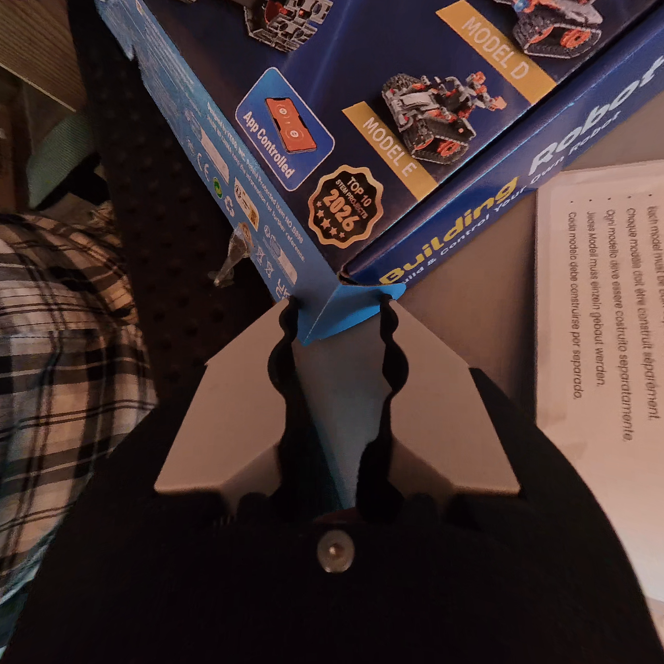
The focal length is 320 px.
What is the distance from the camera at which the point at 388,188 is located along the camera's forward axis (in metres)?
0.113

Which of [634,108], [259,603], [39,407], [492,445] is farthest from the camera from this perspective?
[39,407]

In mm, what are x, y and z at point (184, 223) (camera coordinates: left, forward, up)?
(97, 213, 71)

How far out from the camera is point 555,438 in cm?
11.2

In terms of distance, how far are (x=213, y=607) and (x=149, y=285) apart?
8.64 inches

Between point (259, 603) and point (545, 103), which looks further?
point (545, 103)

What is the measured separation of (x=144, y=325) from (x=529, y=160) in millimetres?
233

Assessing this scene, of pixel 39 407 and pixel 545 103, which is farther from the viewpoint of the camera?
pixel 39 407

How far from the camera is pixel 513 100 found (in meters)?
0.101

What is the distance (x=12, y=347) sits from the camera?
0.676 ft

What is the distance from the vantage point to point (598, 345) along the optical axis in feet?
0.372

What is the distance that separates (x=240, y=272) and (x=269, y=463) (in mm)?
148

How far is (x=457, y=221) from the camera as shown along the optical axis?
0.414 feet

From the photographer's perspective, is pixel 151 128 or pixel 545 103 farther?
pixel 151 128

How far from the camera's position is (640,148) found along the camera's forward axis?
12.9 centimetres

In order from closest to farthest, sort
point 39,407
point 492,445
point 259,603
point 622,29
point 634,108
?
point 259,603 → point 492,445 → point 622,29 → point 634,108 → point 39,407

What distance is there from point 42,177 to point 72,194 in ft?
0.171

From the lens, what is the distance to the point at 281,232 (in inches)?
5.51

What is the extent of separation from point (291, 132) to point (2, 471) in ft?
0.842

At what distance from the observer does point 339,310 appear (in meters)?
0.143

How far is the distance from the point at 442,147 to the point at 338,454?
15.1cm

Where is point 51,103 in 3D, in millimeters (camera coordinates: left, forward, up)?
(1380, 1608, 1125)

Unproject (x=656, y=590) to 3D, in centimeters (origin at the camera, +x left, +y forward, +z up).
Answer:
(-11.1, 10.7, -8.8)
